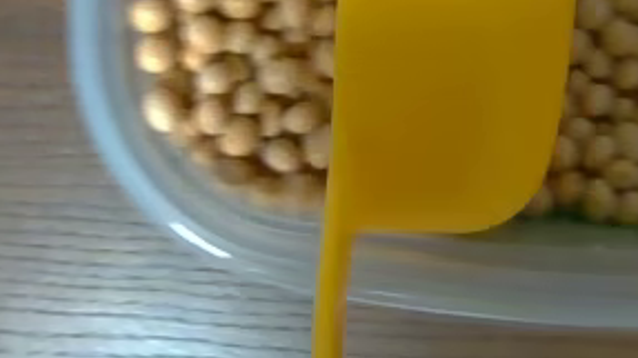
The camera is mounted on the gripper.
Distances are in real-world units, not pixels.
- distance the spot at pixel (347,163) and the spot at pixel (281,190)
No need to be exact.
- 3 cm
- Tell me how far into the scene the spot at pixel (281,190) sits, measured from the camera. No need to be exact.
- 13 cm
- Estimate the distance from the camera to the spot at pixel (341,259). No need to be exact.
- 9 cm
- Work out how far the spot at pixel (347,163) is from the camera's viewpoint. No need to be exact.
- 10 cm
